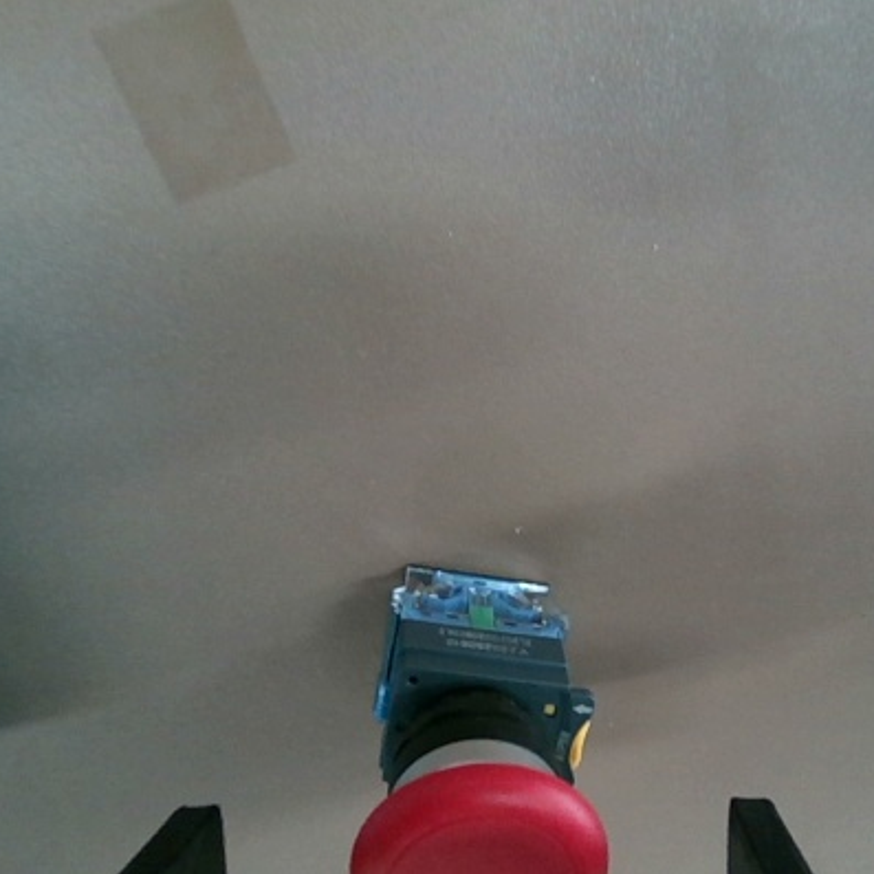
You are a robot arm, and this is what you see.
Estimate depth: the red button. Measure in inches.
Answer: That's 5.1 inches.
